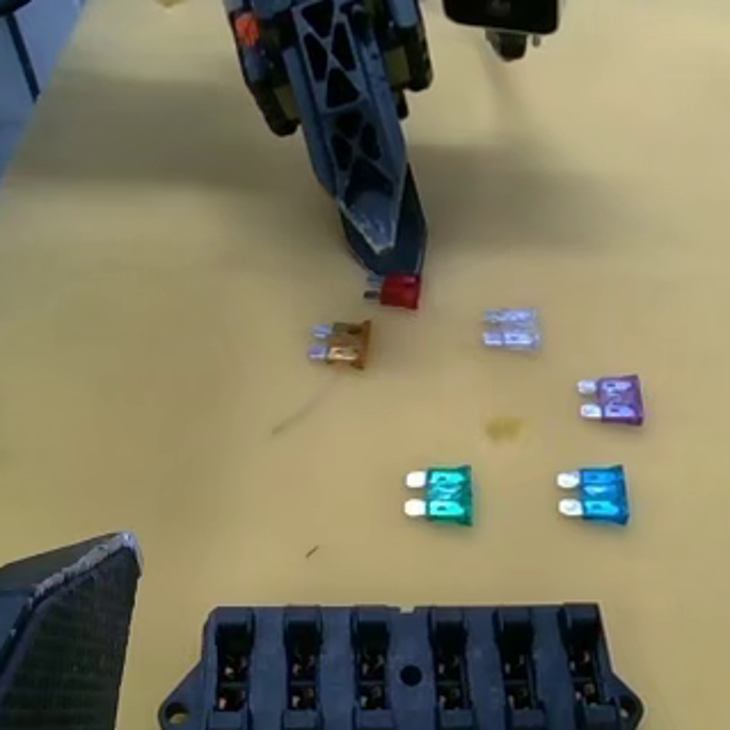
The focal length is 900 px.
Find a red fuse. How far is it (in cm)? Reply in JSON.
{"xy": [397, 289], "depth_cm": 30.0}
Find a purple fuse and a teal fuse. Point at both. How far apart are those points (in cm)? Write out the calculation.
Purple fuse: pixel (616, 403), depth ≈ 27.7 cm
Teal fuse: pixel (600, 502), depth ≈ 25.3 cm
Offset across the image ≈ 3.2 cm
Depth offset = 27.7 - 25.3 = 2.4 cm
Total distance = sqrt(offset across the image^2 + depth offset^2) = sqrt(3.2^2 + 2.4^2) = 4.0 cm
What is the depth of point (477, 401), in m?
0.279
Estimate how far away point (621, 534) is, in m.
0.253
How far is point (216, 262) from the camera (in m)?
0.310
